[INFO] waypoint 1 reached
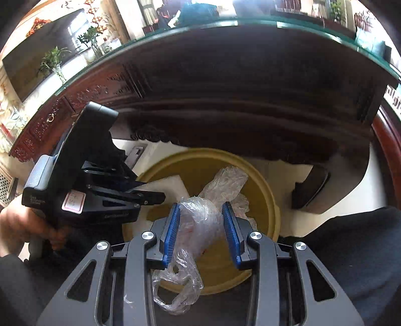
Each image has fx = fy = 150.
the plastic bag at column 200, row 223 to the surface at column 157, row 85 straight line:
0.26m
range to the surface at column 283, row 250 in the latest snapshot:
0.07m
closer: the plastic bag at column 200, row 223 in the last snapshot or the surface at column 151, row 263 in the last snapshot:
The surface at column 151, row 263 in the last snapshot
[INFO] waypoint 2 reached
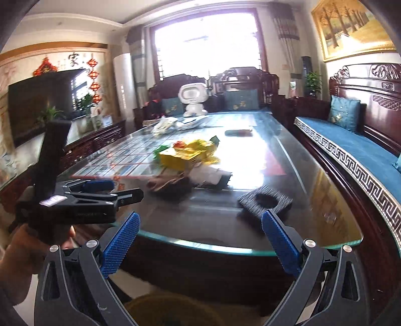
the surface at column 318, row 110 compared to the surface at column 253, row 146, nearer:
The surface at column 253, row 146
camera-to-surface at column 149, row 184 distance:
0.32m
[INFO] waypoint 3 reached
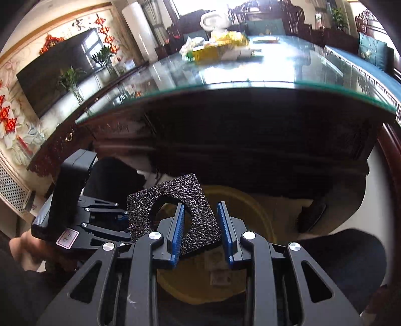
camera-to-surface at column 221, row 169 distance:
0.34m
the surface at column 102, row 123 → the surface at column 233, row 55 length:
0.45m
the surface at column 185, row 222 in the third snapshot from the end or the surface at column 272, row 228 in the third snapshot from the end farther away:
The surface at column 272, row 228 in the third snapshot from the end
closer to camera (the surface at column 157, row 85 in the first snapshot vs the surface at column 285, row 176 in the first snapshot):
The surface at column 157, row 85 in the first snapshot
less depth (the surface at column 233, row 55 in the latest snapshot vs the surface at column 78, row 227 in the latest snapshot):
The surface at column 78, row 227 in the latest snapshot
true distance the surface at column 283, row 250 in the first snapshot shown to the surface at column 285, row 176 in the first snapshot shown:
0.52m
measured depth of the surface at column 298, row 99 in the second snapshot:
1.31m
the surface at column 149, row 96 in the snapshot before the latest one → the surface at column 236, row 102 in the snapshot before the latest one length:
1.54m
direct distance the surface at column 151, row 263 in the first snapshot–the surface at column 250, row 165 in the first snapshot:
0.25m
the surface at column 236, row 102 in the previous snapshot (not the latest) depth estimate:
2.05m
